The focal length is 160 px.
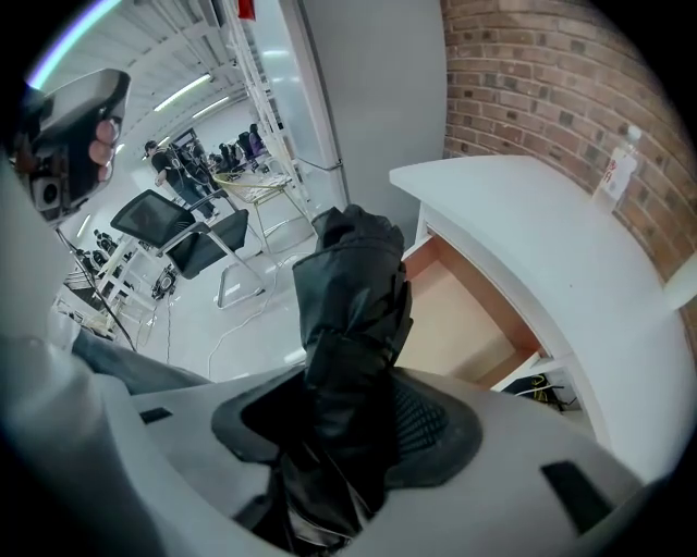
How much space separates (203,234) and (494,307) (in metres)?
1.52

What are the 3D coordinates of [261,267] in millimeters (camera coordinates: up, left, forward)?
(121, 691, 1235)

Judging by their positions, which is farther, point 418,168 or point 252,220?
point 252,220

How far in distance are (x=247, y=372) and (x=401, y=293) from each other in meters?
1.05

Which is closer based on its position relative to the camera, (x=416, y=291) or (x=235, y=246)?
(x=416, y=291)

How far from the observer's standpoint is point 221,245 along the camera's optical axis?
0.70m

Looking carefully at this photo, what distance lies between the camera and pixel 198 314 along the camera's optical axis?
1.08m

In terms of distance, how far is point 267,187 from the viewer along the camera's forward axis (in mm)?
900

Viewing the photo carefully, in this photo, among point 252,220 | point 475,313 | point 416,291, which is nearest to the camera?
point 475,313

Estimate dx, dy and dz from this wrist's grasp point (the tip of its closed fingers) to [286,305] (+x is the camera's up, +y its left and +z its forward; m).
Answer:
(-0.093, 0.379, 0.898)

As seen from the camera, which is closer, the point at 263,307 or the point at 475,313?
the point at 475,313

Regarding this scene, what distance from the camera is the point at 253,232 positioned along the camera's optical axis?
1.23 meters

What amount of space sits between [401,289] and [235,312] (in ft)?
4.13

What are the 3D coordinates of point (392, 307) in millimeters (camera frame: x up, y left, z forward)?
(-16, -28, 102)

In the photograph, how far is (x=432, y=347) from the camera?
0.31 metres

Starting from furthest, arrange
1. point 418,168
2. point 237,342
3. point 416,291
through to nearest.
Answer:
point 237,342 → point 416,291 → point 418,168

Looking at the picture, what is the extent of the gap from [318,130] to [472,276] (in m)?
0.50

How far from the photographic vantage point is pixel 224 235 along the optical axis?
826 millimetres

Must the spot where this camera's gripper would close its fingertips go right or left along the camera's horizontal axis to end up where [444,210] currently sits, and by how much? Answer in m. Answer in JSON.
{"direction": "right", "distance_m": 0.115}

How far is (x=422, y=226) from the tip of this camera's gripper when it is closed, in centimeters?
28.2

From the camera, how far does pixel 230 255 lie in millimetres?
771

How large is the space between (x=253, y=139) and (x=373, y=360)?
464.4cm

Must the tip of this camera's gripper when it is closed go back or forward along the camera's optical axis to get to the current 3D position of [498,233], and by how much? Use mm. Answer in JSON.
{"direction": "forward", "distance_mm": 22}

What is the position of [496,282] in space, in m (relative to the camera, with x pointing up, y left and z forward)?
(0.000, -0.201, 0.180)

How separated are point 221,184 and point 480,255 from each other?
130.7 cm

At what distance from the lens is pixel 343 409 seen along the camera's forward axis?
0.08 metres

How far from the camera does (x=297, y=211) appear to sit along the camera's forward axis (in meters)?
1.60
